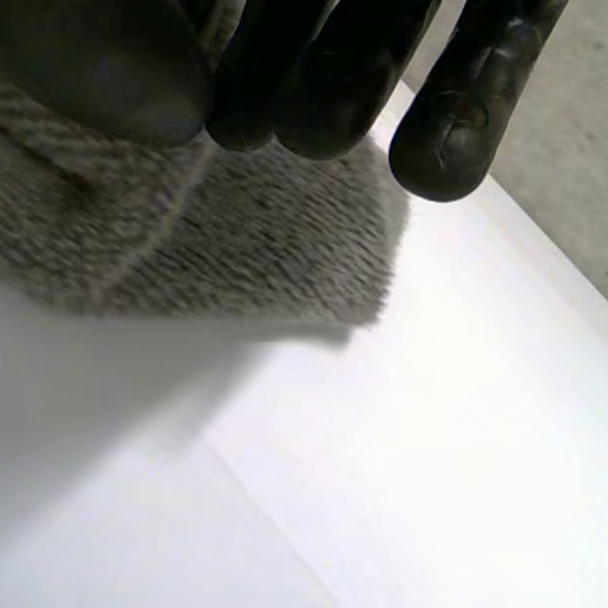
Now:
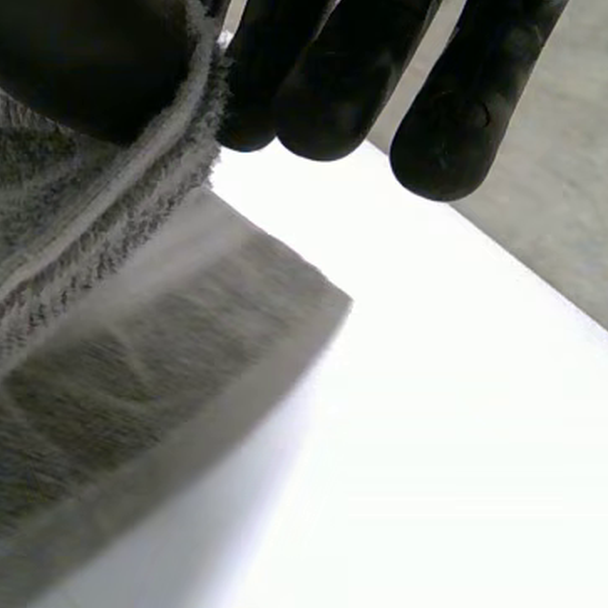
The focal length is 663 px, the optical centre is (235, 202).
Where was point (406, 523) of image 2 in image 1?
[455, 437]
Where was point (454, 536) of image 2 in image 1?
[496, 457]
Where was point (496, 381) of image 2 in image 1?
[519, 314]
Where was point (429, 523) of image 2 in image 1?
[475, 440]
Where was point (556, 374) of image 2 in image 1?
[564, 318]
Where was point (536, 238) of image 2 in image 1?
[542, 188]
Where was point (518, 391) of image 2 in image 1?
[537, 327]
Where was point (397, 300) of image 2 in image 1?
[429, 221]
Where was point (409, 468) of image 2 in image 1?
[454, 384]
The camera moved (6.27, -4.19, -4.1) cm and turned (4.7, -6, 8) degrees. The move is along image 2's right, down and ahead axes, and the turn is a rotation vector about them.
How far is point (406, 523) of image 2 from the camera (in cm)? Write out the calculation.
Match in image 1: (455, 437)
Lens distortion: small
Corrected for the turn = (455, 437) rotated by (-4.7, 6, -8) degrees = (581, 471)
Shift in x = 581 - 406 = 175 px
Pixels from centre = 581 - 235 = 346 px
Depth = (focal length × move right - pixels from centre × move ahead) / shift = (663 × 6.27 - 346 × (-4.1)) / 175 = (4157.01 - (-1418.6)) / 175 = 5575.61 / 175 = 31.9 cm
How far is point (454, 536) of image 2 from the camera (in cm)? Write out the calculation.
Match in image 1: (496, 457)
Lens distortion: small
Corrected for the turn = (496, 457) rotated by (-4.7, 6, -8) degrees = (632, 489)
Shift in x = 632 - 454 = 178 px
Pixels from centre = 632 - 235 = 397 px
Depth = (focal length × move right - pixels from centre × move ahead) / shift = (663 × 6.27 - 397 × (-4.1)) / 178 = (4157.01 - (-1627.7)) / 178 = 5784.71 / 178 = 32.5 cm
